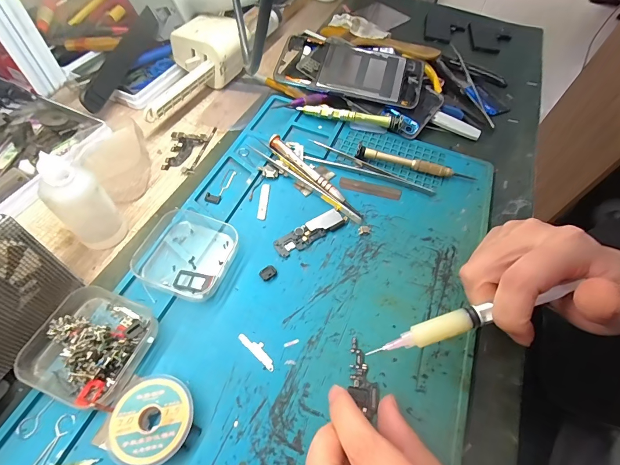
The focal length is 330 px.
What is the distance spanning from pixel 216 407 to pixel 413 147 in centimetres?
28.9

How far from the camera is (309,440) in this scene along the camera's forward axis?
0.632ft

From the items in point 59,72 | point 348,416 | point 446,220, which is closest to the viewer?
point 348,416

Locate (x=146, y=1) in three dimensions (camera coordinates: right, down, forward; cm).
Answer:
(-18.5, -26.0, 36.8)

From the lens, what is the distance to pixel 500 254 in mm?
210

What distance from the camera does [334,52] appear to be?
373 mm

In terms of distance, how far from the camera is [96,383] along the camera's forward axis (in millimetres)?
192

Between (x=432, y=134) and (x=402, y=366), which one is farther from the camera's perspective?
(x=432, y=134)

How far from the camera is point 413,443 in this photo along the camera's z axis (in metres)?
0.177

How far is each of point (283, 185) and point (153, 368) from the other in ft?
0.579

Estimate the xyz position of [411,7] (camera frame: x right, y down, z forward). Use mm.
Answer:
(157, -348, 505)

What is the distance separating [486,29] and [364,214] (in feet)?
1.342

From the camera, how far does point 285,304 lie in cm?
23.8

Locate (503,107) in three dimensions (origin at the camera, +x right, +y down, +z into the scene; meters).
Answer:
(0.232, -0.151, 0.393)

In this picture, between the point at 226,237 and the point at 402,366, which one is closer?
the point at 402,366

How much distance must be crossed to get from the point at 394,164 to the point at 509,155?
12.9cm

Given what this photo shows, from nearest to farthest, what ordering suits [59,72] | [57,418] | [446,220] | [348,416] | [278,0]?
[348,416], [57,418], [446,220], [59,72], [278,0]

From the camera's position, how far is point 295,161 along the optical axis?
30.4 cm

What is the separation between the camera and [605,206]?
926 millimetres

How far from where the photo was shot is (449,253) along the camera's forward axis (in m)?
0.269

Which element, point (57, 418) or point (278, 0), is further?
point (278, 0)

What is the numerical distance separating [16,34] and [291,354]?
0.380 m

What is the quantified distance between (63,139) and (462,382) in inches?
15.70
